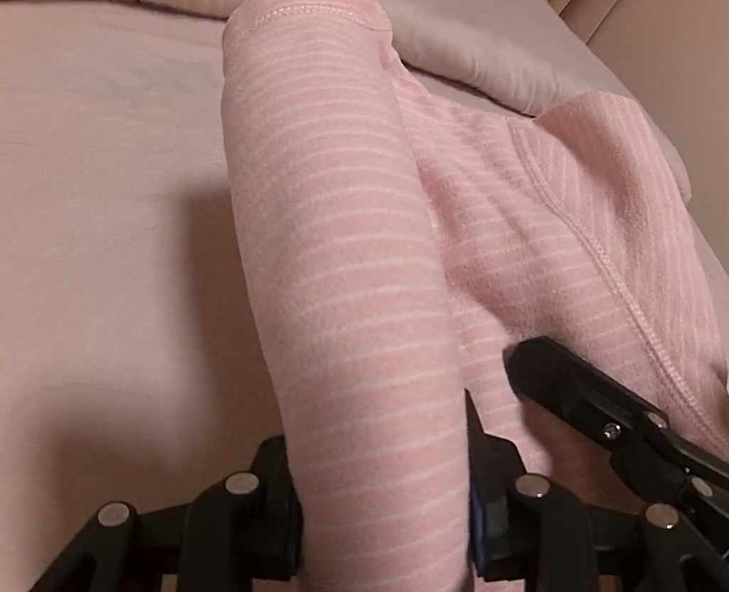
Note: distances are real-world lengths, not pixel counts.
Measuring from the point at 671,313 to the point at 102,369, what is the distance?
224mm

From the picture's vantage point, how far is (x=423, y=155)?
0.475 feet

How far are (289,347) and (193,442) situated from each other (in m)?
0.12

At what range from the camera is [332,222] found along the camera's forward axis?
9.2 centimetres

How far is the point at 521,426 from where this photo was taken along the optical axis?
12.6 centimetres

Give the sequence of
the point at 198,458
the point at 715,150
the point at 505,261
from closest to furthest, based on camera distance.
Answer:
the point at 505,261
the point at 198,458
the point at 715,150

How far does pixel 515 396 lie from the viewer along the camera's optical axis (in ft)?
0.43

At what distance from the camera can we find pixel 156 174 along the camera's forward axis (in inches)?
9.63

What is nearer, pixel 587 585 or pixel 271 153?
pixel 587 585

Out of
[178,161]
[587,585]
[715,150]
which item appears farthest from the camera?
[715,150]

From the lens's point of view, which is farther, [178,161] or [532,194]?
[178,161]

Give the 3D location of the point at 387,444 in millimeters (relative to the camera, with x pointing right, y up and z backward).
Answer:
(4, -27, -77)

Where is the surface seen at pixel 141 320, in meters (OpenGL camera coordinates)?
(-0.108, -0.012, -0.195)

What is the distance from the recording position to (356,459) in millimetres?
77

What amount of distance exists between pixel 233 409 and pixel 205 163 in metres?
0.16

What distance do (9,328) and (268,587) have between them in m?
0.16

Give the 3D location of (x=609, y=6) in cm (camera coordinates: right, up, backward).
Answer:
(83.8, 101.4, -111.3)

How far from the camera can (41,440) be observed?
142mm

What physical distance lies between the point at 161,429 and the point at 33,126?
0.736ft

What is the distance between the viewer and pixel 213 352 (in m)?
0.20

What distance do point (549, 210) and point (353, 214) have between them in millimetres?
80

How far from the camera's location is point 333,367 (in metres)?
0.08

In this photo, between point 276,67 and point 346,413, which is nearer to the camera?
point 346,413
